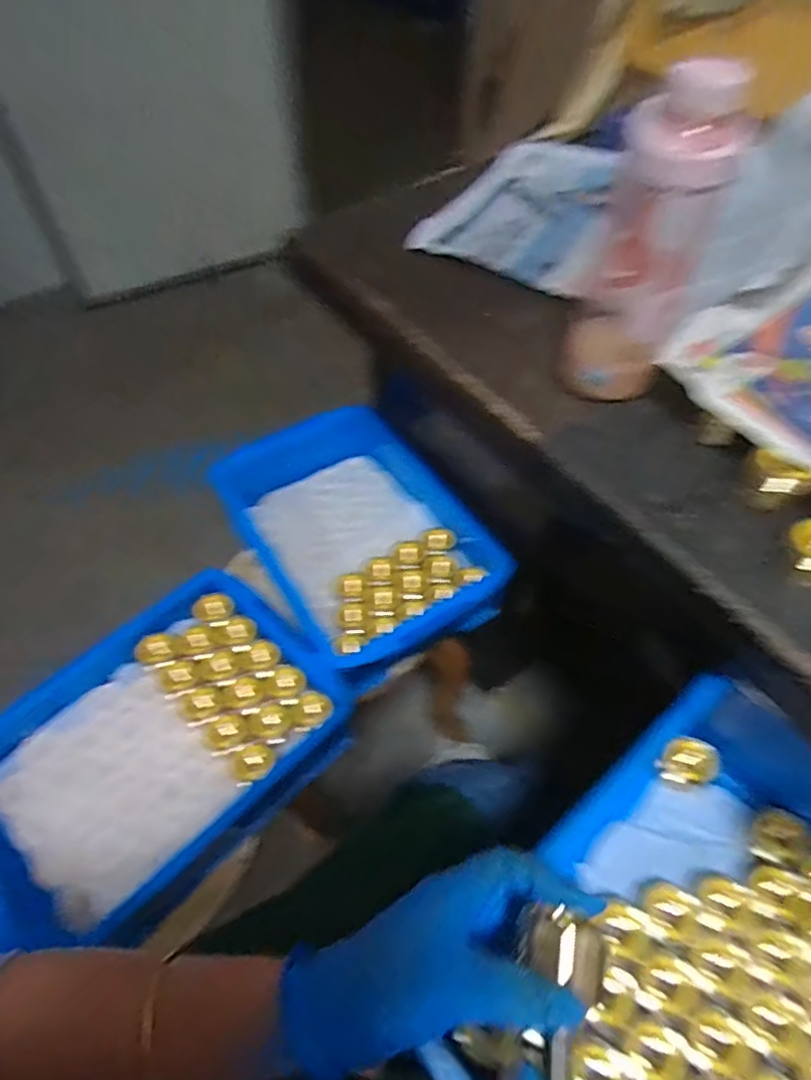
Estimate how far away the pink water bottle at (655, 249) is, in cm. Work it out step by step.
Edges: (721, 56), (585, 399)
Physical span: about 26.2 cm
Span in pixels = sqrt((721 - 585)^2 + (399 - 56)^2) = 369 px
Focal length: about 590 px
Distance = focal length * physical span / span in pixels = 590 * 26.2 / 369 = 41.9 cm
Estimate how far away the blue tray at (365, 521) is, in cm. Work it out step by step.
Edges: (289, 425), (437, 641)
Physical span: about 33.6 cm
Span in pixels = sqrt((437 - 289)^2 + (641 - 425)^2) = 262 px
Distance = focal length * physical span / span in pixels = 590 * 33.6 / 262 = 75.7 cm
